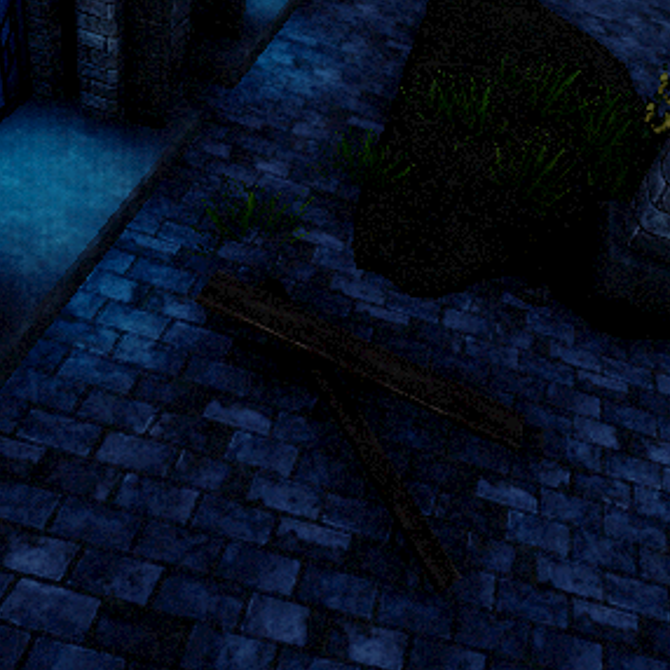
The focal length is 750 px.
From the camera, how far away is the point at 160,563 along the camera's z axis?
12.1ft

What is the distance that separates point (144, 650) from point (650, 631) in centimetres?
236

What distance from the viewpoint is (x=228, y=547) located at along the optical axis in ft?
12.4

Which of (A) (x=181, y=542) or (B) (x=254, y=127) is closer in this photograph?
(A) (x=181, y=542)

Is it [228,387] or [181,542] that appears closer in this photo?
[181,542]

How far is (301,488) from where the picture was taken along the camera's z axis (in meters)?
4.00

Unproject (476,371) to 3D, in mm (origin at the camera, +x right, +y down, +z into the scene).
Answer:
(896, 204, 4645)

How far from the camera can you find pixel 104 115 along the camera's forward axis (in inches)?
177

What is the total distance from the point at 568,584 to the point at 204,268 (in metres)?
2.77

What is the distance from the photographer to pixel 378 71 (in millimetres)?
6706

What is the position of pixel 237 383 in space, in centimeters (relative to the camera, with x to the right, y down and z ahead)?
(-50, 23, 434)

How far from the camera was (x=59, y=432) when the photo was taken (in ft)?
13.2

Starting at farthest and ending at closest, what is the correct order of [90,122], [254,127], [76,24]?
[254,127] → [90,122] → [76,24]

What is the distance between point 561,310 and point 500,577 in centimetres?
201

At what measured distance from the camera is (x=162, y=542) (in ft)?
12.3

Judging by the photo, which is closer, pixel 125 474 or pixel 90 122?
pixel 125 474

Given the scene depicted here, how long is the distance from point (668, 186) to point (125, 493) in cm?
352

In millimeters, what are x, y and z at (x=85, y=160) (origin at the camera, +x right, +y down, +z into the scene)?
(-1334, -989, 4305)

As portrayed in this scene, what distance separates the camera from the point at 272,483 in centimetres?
399

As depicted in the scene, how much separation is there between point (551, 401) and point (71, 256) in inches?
111

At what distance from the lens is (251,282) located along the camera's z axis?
4812mm

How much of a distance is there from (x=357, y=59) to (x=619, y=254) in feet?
10.8

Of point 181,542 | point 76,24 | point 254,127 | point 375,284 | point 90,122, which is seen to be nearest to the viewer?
point 181,542
